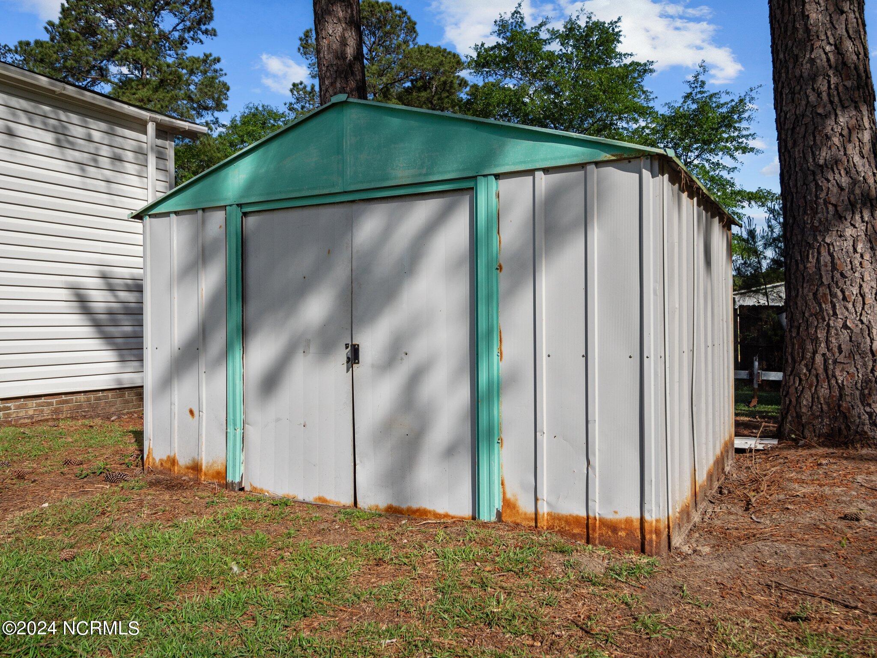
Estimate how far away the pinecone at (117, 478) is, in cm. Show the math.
Endpoints: (103, 477), (131, 477)
Physical size ~ 15.5 cm
Size in the image = 131 - 103 = 28 px
Focal length ~ 710 px
Distance = focal length * physical size / size in the image = 710 * 15.5 / 28 = 393.0 cm
